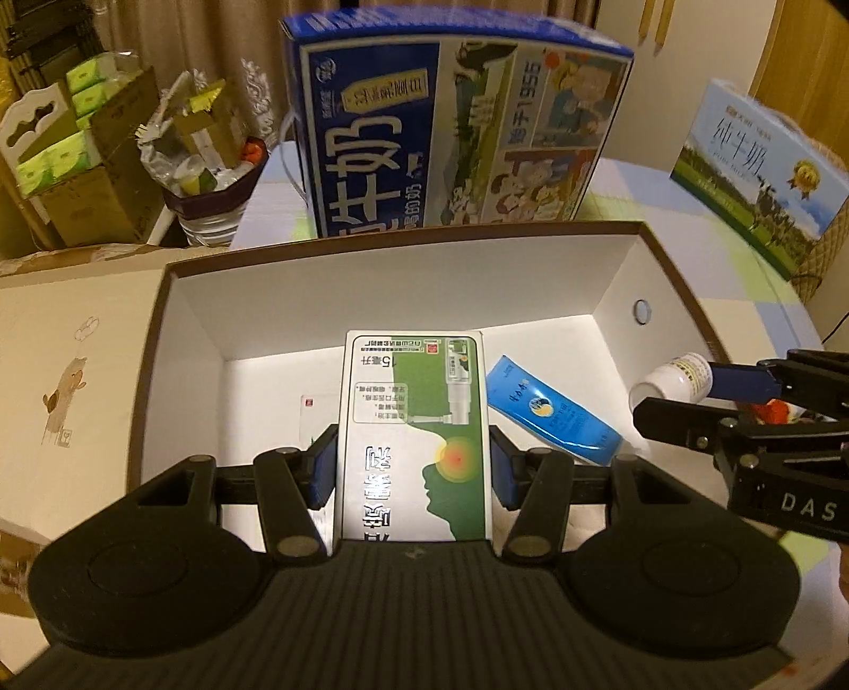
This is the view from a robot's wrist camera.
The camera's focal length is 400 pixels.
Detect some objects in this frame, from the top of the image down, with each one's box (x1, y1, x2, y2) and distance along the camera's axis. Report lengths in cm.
- blue milk carton box: [282, 7, 633, 237], 24.5 cm
- brown cardboard box: [38, 69, 162, 247], 70.9 cm
- brown cardboard box: [174, 80, 247, 170], 76.1 cm
- white open box: [129, 222, 727, 501], 28.5 cm
- blue tube: [486, 356, 621, 466], 29.8 cm

